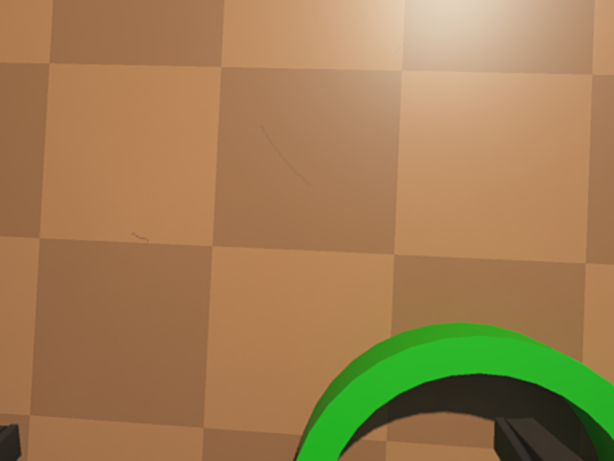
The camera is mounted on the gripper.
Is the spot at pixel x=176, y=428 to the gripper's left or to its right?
left
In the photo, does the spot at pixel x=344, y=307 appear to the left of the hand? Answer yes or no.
no
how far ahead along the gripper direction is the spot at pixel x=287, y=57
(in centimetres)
~8.0 cm
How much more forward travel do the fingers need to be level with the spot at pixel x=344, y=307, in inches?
~2.6 in
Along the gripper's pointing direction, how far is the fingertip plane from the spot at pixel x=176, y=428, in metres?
~0.062 m
